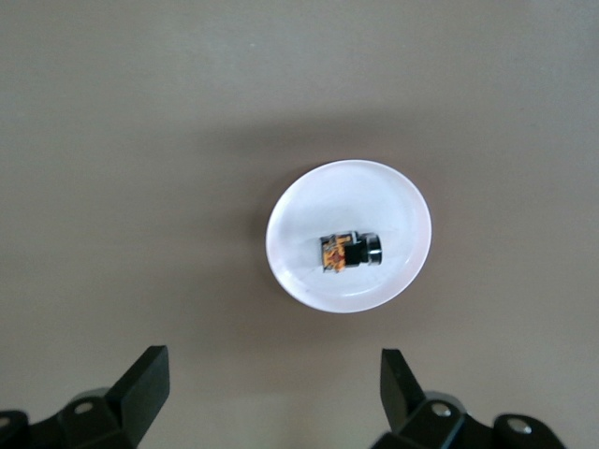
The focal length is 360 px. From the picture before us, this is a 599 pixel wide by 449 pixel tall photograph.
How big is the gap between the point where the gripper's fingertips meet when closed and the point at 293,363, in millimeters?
344

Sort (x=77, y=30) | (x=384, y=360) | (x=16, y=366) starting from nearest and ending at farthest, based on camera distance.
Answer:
(x=384, y=360)
(x=77, y=30)
(x=16, y=366)

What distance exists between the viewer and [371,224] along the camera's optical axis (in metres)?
0.419

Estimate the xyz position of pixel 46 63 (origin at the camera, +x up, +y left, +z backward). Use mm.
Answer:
(156, 245, -344)

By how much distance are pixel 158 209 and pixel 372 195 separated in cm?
23.7

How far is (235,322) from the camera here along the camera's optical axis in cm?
45.7

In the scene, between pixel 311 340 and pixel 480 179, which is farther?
pixel 311 340

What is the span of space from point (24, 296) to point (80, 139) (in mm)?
209

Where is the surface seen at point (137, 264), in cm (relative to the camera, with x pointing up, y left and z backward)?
(-4.5, 19.3, -42.2)

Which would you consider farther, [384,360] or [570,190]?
[570,190]

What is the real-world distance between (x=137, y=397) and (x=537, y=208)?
0.458m

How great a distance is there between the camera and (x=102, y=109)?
14.20 inches

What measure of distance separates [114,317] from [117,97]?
26.1 centimetres

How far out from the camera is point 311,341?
0.474 m

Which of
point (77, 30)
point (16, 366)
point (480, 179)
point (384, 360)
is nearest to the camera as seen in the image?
point (384, 360)

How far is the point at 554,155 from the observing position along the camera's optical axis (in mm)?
402

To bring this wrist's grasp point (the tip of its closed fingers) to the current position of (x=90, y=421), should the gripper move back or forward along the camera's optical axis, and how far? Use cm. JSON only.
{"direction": "back", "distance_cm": 6.6}

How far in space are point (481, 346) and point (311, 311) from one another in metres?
0.243

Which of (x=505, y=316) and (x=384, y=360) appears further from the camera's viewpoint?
(x=505, y=316)

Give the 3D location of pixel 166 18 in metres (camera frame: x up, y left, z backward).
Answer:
(0.195, 0.127, -0.336)

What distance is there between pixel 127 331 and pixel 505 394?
21.05 inches

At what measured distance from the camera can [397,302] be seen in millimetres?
460

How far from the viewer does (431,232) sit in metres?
0.427

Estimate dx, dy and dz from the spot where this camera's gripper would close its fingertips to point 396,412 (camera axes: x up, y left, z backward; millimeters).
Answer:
(-5, -44, 38)

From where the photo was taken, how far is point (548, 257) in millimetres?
448

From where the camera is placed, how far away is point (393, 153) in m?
0.393

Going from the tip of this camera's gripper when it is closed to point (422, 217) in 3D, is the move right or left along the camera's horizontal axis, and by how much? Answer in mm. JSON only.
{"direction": "right", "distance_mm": 145}
